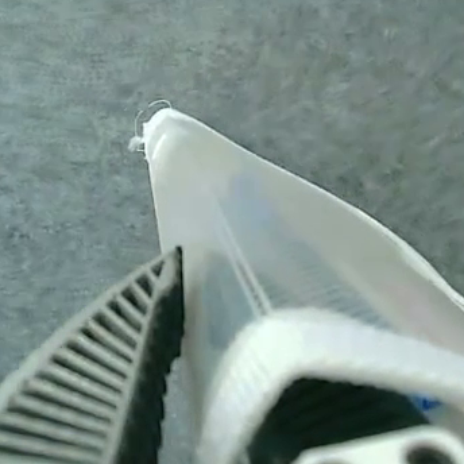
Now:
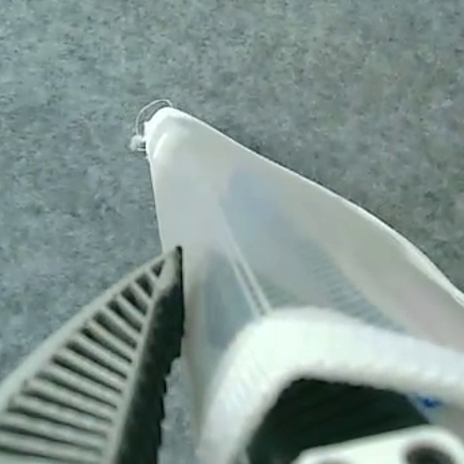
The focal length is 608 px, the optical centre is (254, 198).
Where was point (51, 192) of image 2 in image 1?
out of view
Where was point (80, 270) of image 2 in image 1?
out of view
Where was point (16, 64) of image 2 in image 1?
out of view
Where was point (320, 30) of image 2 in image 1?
[214, 33]
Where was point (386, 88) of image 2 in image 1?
[285, 81]
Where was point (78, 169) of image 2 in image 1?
out of view
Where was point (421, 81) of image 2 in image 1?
[319, 70]
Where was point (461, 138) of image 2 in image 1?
[364, 120]
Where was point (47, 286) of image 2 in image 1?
out of view
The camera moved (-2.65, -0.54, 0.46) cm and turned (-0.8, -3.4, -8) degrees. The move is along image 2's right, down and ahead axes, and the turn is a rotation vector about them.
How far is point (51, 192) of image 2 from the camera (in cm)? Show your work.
In image 1: out of view, so can't triangulate
Depth by eye ~ 31.1 cm
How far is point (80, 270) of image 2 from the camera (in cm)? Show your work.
In image 1: out of view, so can't triangulate
Depth by eye ~ 30.2 cm
